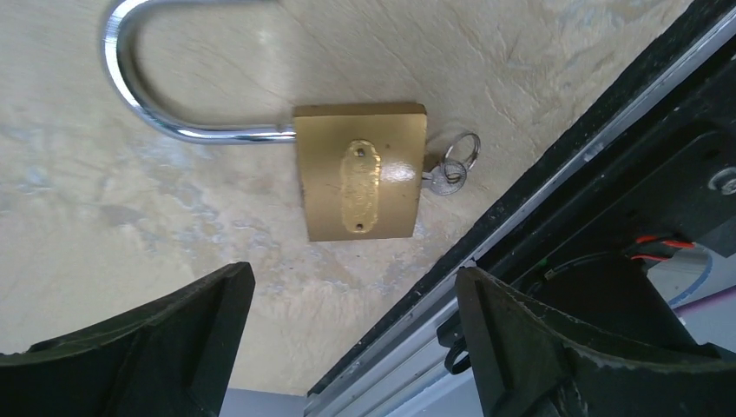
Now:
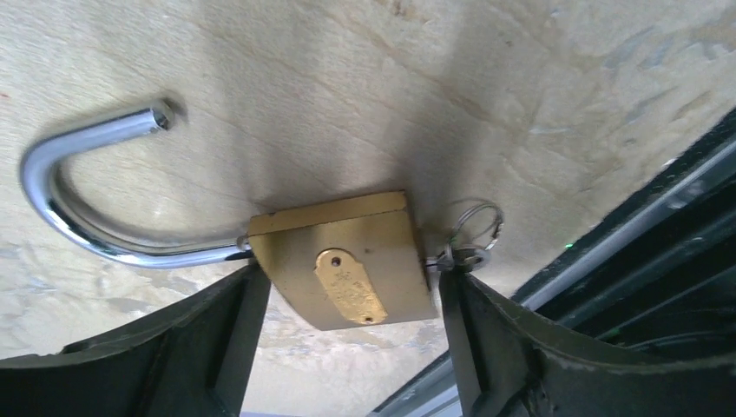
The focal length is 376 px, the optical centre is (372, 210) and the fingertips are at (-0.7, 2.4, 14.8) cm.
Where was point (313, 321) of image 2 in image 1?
[312, 225]
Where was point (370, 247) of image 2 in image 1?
[390, 143]
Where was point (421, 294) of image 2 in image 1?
[412, 199]
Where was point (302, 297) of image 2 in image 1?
[317, 189]
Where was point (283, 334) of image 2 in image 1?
[265, 266]
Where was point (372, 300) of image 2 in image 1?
[372, 200]
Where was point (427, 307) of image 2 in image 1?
[409, 219]
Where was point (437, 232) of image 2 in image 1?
[432, 152]
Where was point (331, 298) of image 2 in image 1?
[342, 193]
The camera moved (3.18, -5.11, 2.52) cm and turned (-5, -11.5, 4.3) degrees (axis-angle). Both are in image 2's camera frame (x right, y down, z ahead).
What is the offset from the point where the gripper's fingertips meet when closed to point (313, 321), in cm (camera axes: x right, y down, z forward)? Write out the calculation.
Match in image 1: (312, 225)
Lens distortion: small
Corrected for the turn = (312, 225) rotated by (5, 11.5, -4.3) degrees = (388, 194)
Shift in y = 194 - 321 = -127 px
Pixels from centre = 194 - 210 = -16 px
Depth = (focal length * move down - pixels from centre * move ahead) / shift = (376 * (-5.11) - (-16) * 2.52) / (-127) = (-1921.36 - (-40.32)) / (-127) = -1881.04 / (-127) = 14.8 cm
Right of the camera = (x - centre x) * depth / focal length = (313 - 372) * 14.8 / 376 = -2.3 cm
Down from the camera = (y - centre y) * depth / focal length = (321 - 210) * 14.8 / 376 = 4.4 cm
Offset = (right, down, depth) - fingertips = (-2.3, 4.4, 14.8) - (-0.7, 2.4, 14.8) = (-1.6, 2.0, 0.0) cm
Between the fingers? maybe
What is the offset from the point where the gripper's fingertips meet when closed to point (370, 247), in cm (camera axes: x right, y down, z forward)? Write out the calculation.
Match in image 1: (390, 143)
Lens distortion: small
Corrected for the turn = (390, 143) rotated by (5, 11.5, -4.3) degrees = (462, 102)
Shift in y = 102 - 247 = -145 px
Pixels from centre = 102 - 210 = -108 px
Depth = (focal length * move down - pixels from centre * move ahead) / shift = (376 * (-5.11) - (-108) * 2.52) / (-145) = (-1921.36 - (-272.16)) / (-145) = -1649.2 / (-145) = 11.4 cm
Right of the camera = (x - centre x) * depth / focal length = (370 - 372) * 11.4 / 376 = -0.1 cm
Down from the camera = (y - centre y) * depth / focal length = (247 - 210) * 11.4 / 376 = 1.1 cm
Offset = (right, down, depth) - fingertips = (-0.1, 1.1, 11.4) - (-0.7, 2.4, 14.8) = (0.6, -1.3, -3.4) cm
Between the fingers? no
